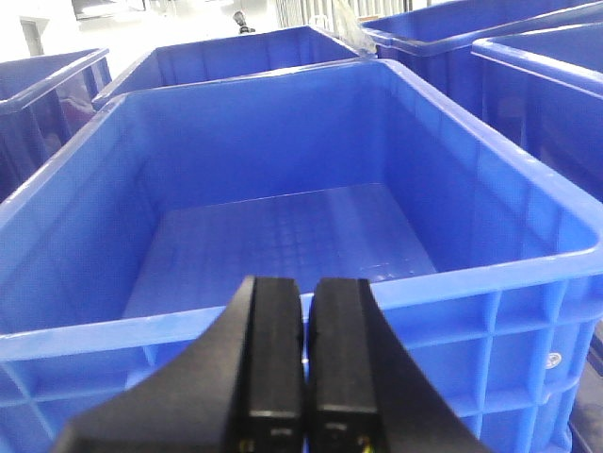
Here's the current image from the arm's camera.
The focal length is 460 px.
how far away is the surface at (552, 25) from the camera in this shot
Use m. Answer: 0.633 m
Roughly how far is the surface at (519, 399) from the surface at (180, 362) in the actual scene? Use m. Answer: 0.196 m
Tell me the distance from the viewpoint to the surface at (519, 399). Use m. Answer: 0.221 m
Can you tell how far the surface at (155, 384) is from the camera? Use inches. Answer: 3.1 in
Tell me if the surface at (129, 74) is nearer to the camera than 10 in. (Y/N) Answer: N
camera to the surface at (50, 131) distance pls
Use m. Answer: 0.631 m
